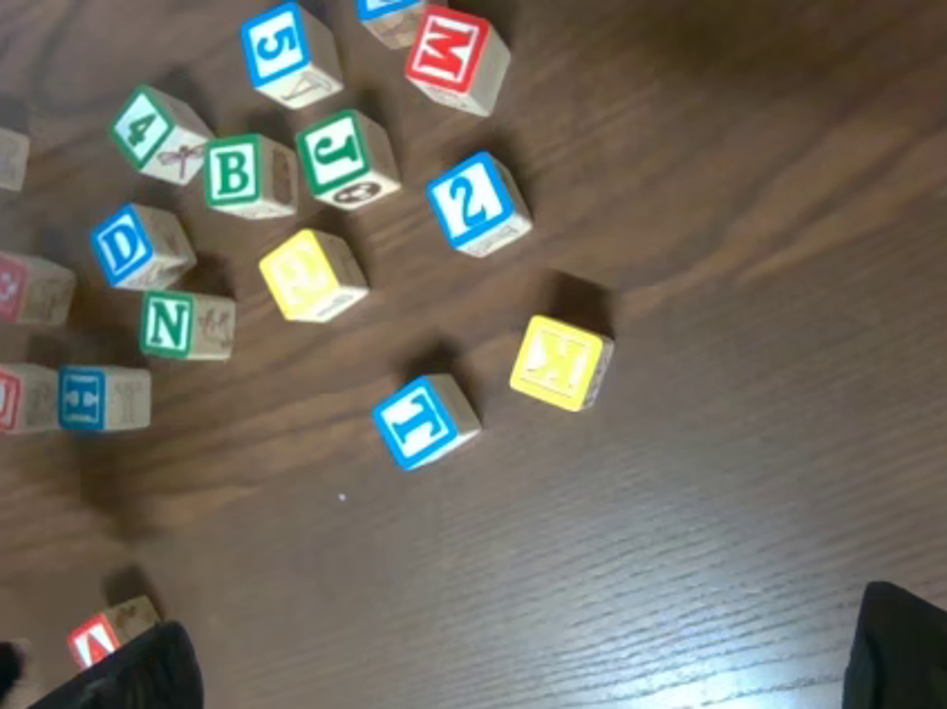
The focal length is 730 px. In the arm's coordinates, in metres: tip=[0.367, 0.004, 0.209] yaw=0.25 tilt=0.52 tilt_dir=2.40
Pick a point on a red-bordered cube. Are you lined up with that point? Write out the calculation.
Red-bordered cube: at (457, 63)
Spot straight below the gripper: (661, 482)
Offset right in the image ≈ -0.077 m
Offset up in the image ≈ 0.168 m
Image right, in the arm's axes = (cos(yaw), sin(yaw)) = (cos(0.25), sin(0.25)) = (0.969, 0.247)
Image up, in the arm's axes = (-sin(yaw), cos(yaw)) = (-0.247, 0.969)
Move = offset right × image right + offset up × image up = -0.077 × (0.969, 0.247) + 0.168 × (-0.247, 0.969) = (-0.116, 0.144) m
New position = tip + move = (0.367, 0.004) + (-0.116, 0.144) = (0.251, 0.148) m
Length of the move = √((-0.116)² + 0.144²) = 0.185 m
Lined up (within 0.02 m)? 0.185 ≥ 0.02, so no
